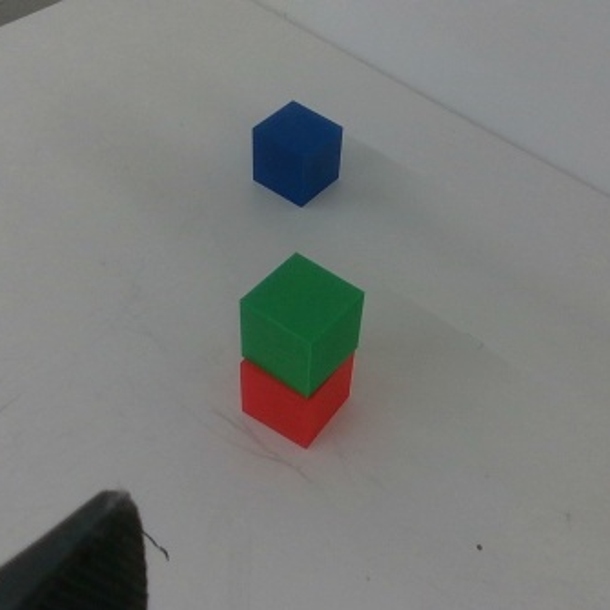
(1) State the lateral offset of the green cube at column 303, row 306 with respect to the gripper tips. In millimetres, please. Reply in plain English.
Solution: The off-center distance of the green cube at column 303, row 306 from the gripper centerline is 35 millimetres to the left.
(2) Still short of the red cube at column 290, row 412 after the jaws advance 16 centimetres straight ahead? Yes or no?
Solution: yes
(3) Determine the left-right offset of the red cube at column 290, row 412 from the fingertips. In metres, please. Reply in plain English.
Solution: The side-to-side move that centers the gripper on the red cube at column 290, row 412 is 0.046 metres to the left.
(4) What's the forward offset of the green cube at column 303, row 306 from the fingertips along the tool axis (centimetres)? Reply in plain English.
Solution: Moving straight along its axis, the tool tip reaches the level of the green cube at column 303, row 306 after 32.3 centimetres.
